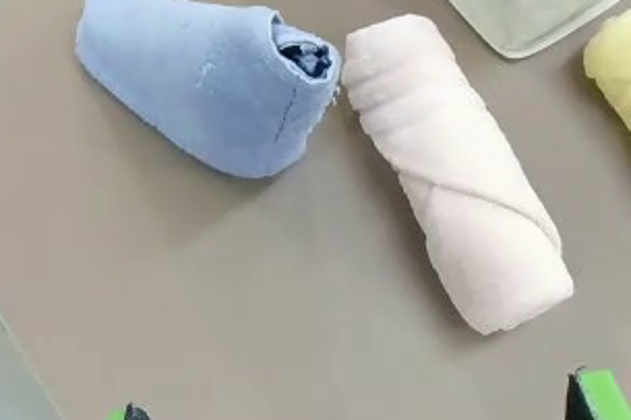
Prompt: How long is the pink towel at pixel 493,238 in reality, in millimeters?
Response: 217

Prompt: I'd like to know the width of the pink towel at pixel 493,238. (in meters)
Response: 0.075

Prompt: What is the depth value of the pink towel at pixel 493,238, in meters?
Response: 0.455

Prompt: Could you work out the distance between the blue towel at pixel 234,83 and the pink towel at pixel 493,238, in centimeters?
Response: 19.1

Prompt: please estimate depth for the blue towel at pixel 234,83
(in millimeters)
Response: 388

